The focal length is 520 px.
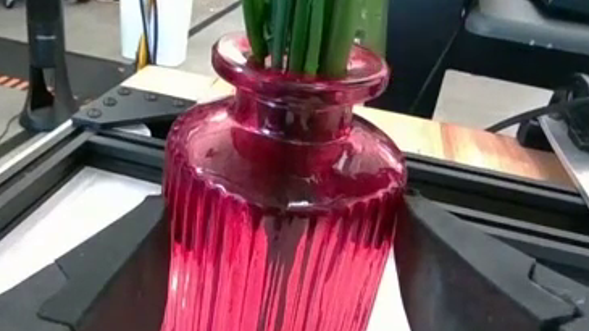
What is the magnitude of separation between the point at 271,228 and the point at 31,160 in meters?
0.218

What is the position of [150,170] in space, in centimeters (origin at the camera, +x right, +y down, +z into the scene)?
(-8.2, 0.3, 29.1)

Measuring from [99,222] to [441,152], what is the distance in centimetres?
24.2

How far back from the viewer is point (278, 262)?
9.8 cm

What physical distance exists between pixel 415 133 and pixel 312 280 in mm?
322

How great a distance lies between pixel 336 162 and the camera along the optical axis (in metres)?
0.103

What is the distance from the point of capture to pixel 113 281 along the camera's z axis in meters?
0.069

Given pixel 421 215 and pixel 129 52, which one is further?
pixel 129 52

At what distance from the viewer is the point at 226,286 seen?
0.102m

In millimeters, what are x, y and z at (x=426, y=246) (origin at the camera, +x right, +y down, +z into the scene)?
(21, 13, 91)

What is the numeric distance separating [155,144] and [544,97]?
385 millimetres

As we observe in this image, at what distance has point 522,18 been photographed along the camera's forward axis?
0.513 meters

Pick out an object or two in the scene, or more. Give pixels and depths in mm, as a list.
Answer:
- red vase (278, 254): 98 mm

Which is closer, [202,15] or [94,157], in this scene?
[94,157]

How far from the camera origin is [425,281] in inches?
3.60

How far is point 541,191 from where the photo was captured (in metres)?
0.317

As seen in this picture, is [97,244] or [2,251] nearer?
[97,244]

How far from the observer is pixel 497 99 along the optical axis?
1.754 ft
